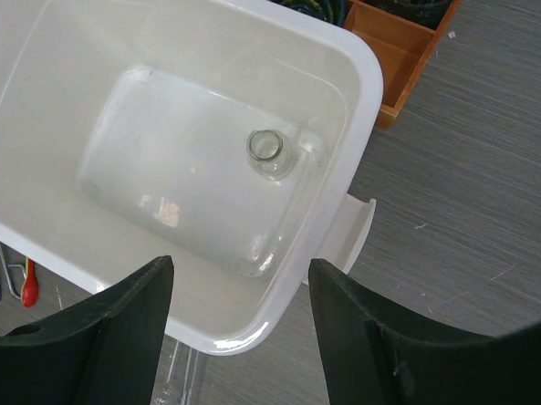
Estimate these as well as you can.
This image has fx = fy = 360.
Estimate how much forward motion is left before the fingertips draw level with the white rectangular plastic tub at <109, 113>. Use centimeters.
Something like 31.5 centimeters.
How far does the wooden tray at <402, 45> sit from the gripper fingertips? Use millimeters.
About 358 millimeters from the wooden tray at <402, 45>.
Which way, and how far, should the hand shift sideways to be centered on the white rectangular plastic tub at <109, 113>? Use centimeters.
I'd say 17.1 centimeters left.
